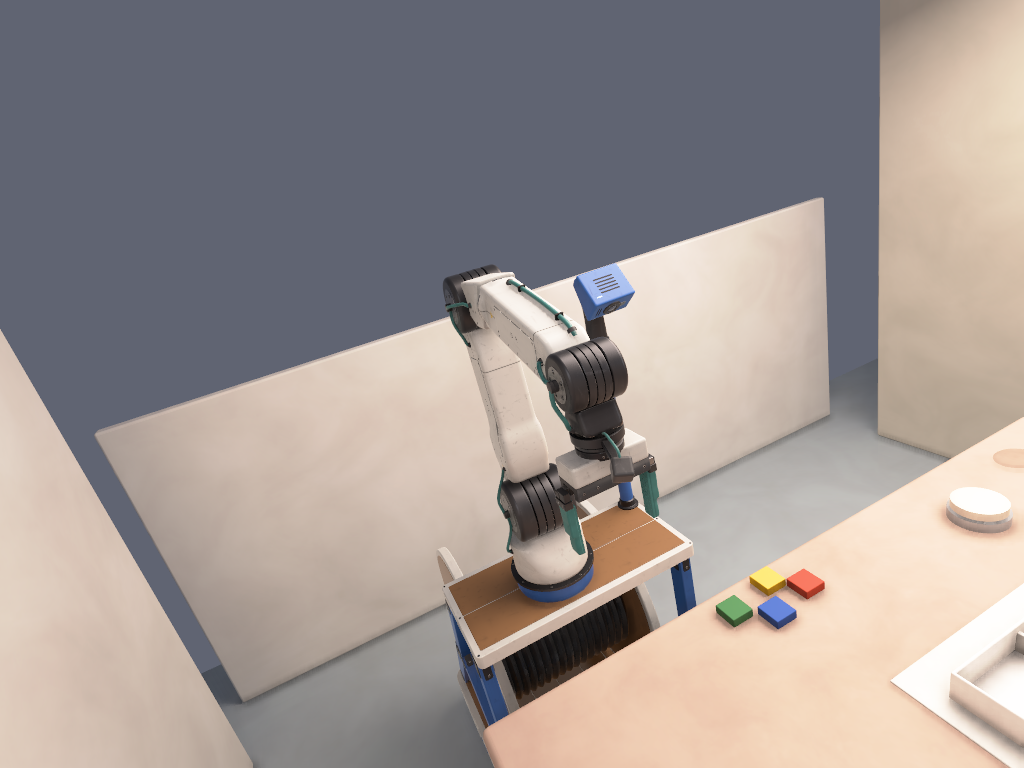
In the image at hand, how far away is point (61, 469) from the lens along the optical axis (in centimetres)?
137.6

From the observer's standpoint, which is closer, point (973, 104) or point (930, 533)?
point (930, 533)

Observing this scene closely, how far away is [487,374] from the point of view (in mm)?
1030

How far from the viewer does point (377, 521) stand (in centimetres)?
218.4

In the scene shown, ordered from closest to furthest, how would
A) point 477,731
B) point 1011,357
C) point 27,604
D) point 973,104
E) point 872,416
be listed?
point 27,604 < point 477,731 < point 973,104 < point 1011,357 < point 872,416

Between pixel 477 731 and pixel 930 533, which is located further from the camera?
pixel 477 731

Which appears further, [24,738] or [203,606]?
[203,606]

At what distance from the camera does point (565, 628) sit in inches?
56.92

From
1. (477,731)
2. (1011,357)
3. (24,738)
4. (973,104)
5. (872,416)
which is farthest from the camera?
(872,416)

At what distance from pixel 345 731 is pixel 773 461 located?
2279 mm

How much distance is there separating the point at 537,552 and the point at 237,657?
5.353 ft

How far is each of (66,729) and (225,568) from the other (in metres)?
0.97

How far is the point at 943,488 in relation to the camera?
4.275 feet

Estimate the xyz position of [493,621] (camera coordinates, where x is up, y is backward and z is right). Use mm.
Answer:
(-482, -1116, -38)

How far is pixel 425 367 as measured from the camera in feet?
6.91

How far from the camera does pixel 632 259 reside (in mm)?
2358

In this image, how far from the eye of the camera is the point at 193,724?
61.57 inches

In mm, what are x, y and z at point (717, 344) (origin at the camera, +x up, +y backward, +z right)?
(191, -2655, 992)

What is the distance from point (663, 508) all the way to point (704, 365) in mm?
722

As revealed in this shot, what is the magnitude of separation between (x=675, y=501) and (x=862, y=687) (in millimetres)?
1807

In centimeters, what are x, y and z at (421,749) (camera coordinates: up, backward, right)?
(-119.7, -180.2, -29.6)

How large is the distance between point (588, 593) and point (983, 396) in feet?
7.21

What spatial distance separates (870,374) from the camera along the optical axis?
11.290ft
